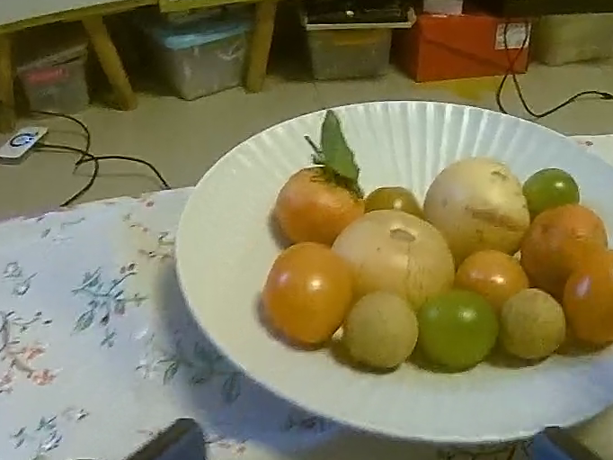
in this photo, which way does the small tan round fruit at (532, 320) have to slide to end up at the white plate at (227, 243): right or left?

left

Is the small tan round fruit at (532, 320) less than 0.52 in in width? Reply YES or NO.

NO

Image-space vertical direction needed to move the white plate at (227, 243) onto the green fruit at (457, 324): up or down?

down

With fingers that open to 2 in, is the green fruit at (457, 324) narrow enough for the gripper to close around it? Reply YES or NO.

YES

If you use the green fruit at (457, 324) as a reference, is the white plate at (227, 243) on the left or the right in the photo?

left

To bring the white plate at (227, 243) over to the small tan round fruit at (532, 320), does the robot need to move it down or up in the image?

down

